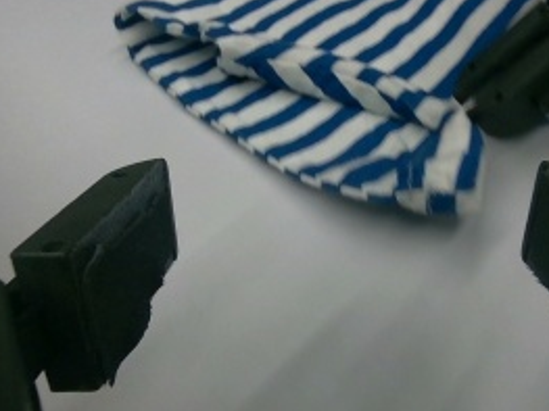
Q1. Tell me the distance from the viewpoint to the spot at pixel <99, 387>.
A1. About 3.0 inches from the camera.

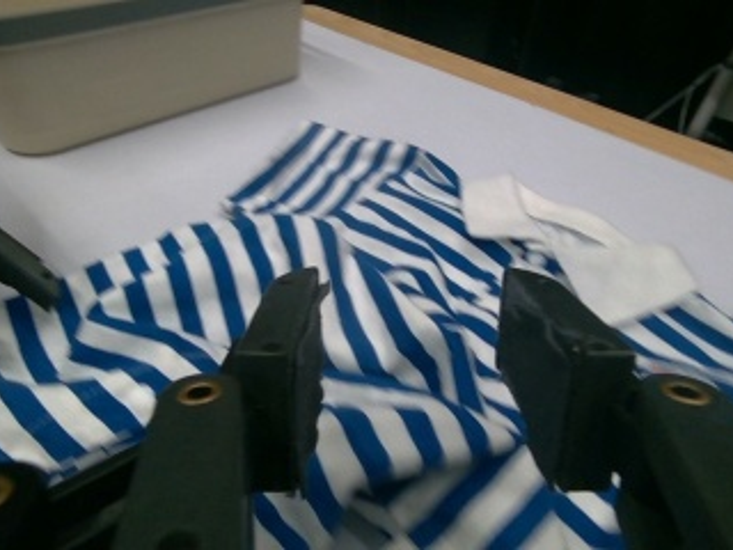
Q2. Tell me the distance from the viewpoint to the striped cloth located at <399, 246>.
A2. About 11.1 inches from the camera.

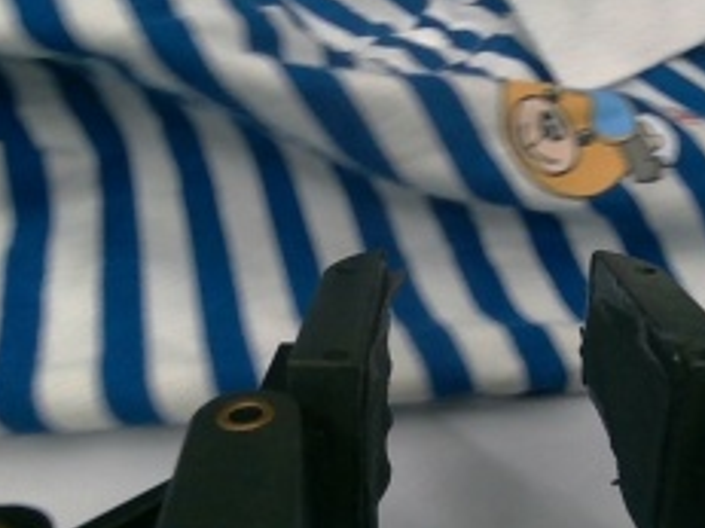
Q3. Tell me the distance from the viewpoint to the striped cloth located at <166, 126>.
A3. About 6.8 inches from the camera.

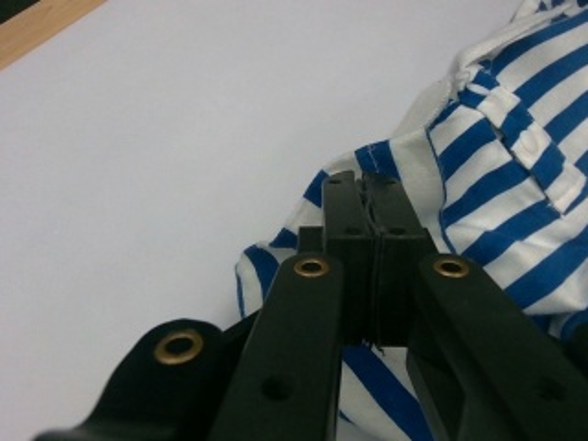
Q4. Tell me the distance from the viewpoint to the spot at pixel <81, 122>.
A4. About 10.0 inches from the camera.

